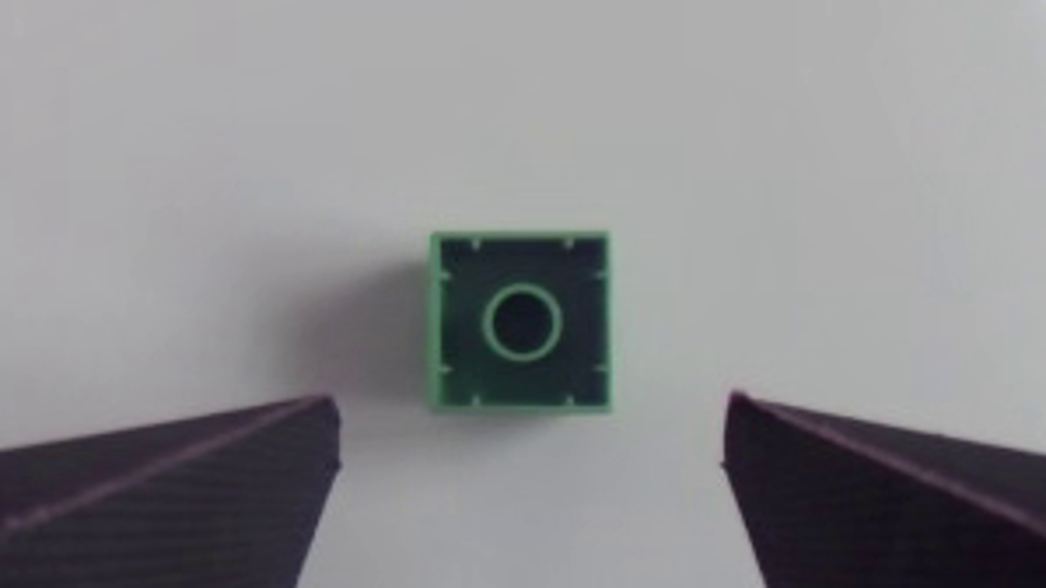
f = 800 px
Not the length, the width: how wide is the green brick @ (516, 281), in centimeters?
That'd be about 3.1 cm.
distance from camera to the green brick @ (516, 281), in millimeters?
Its depth is about 139 mm.
